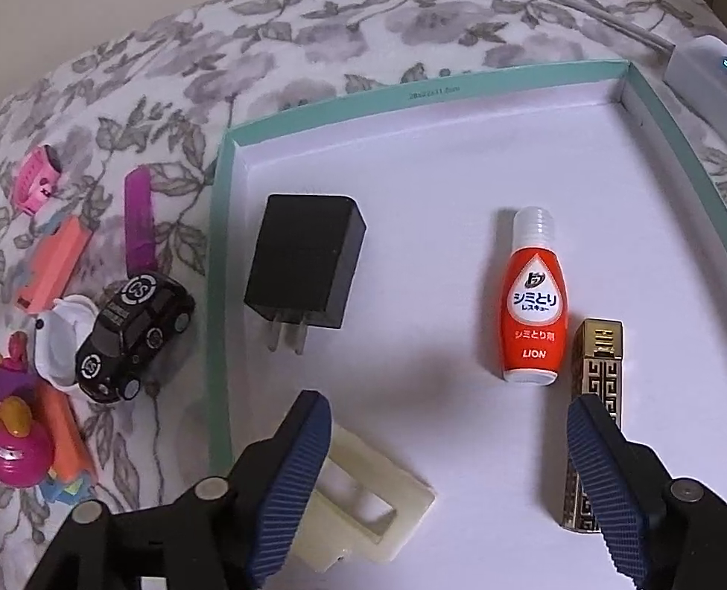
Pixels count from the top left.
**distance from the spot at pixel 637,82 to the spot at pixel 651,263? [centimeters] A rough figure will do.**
about 11 cm

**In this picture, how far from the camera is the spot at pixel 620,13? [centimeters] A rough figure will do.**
about 26 cm

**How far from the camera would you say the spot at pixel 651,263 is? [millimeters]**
about 182 mm

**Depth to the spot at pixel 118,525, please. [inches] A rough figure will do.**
about 3 in

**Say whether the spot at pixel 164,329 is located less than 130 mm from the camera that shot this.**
no

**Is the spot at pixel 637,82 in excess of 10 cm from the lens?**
yes

